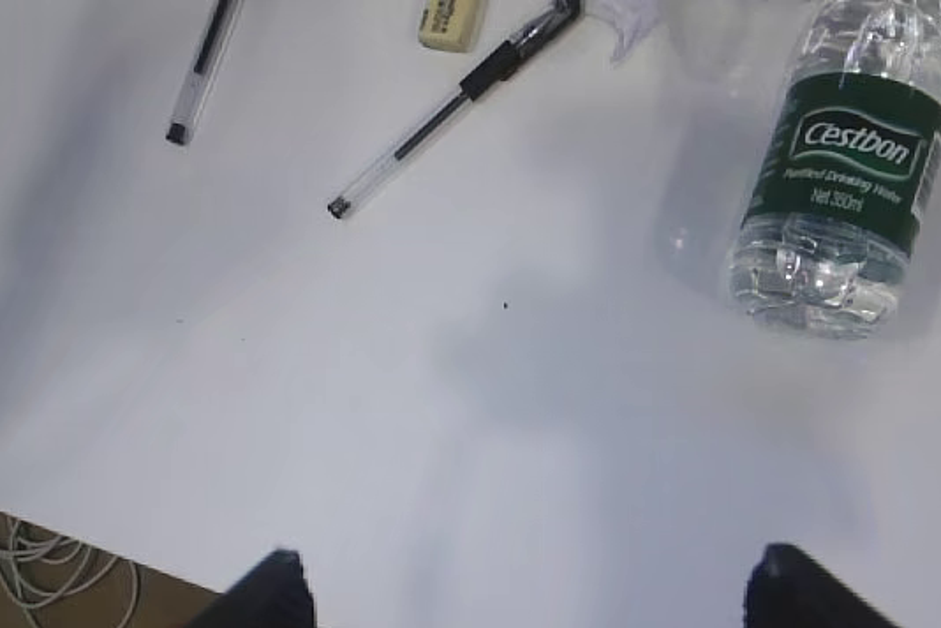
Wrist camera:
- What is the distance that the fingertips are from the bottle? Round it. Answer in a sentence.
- The distance separating the bottle from the fingertips is 22 cm.
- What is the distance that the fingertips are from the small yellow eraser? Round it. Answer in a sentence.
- The distance separating the small yellow eraser from the fingertips is 34 cm.
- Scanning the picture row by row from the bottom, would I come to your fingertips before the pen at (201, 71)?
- Yes.
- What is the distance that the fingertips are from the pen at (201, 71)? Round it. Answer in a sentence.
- The distance separating the pen at (201, 71) from the fingertips is 40 cm.
